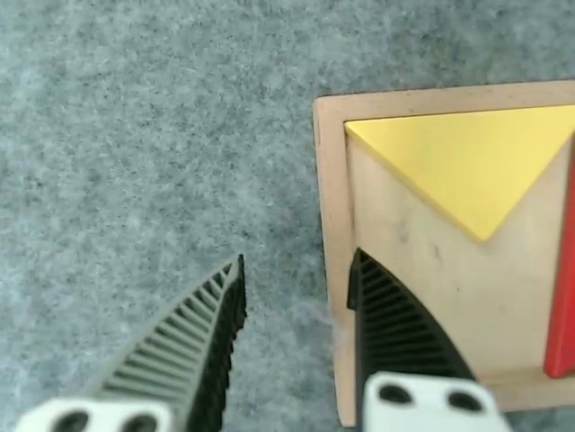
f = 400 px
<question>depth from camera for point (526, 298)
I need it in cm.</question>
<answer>It's roughly 15.8 cm from the lens.</answer>
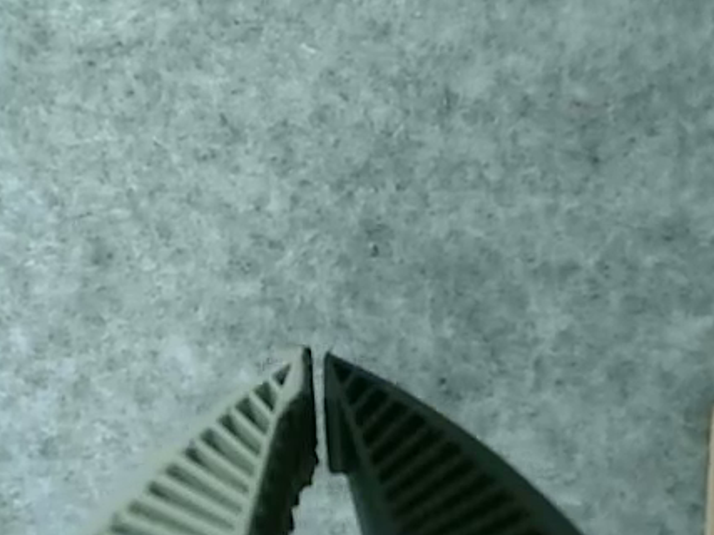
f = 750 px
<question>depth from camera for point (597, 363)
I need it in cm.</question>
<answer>It's roughly 15.0 cm from the lens.</answer>
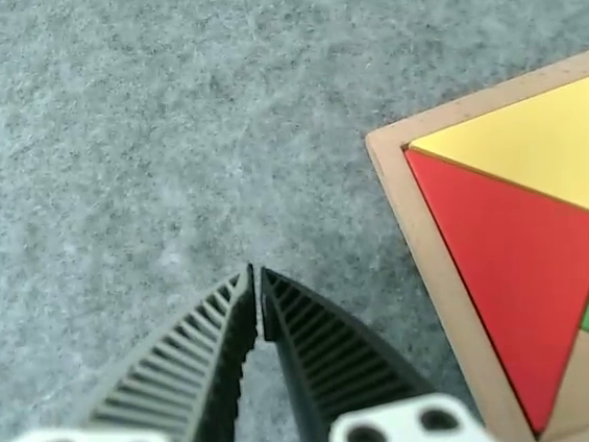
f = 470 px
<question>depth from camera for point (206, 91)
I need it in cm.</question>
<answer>It's roughly 20.5 cm from the lens.</answer>
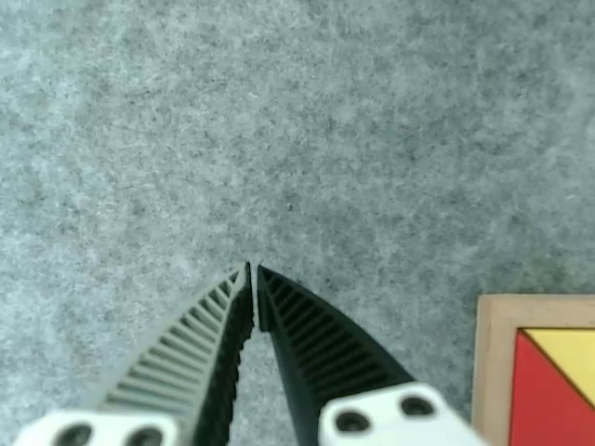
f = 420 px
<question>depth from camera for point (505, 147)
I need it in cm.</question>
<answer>It's roughly 15.0 cm from the lens.</answer>
